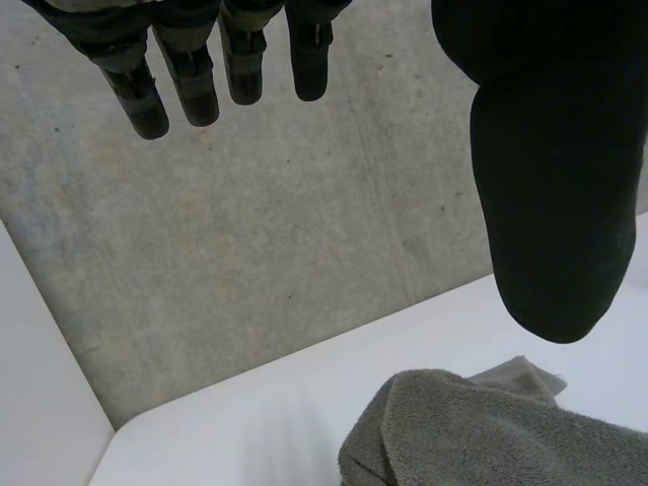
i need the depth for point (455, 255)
Approximately 738 millimetres.
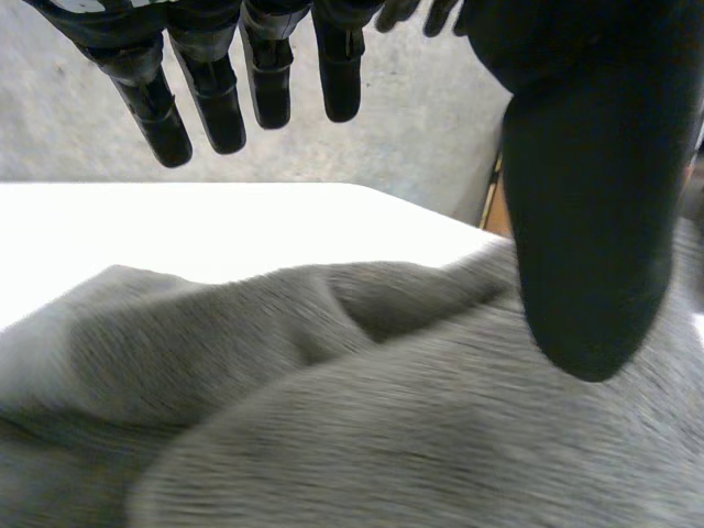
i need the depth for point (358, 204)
Approximately 786 millimetres.
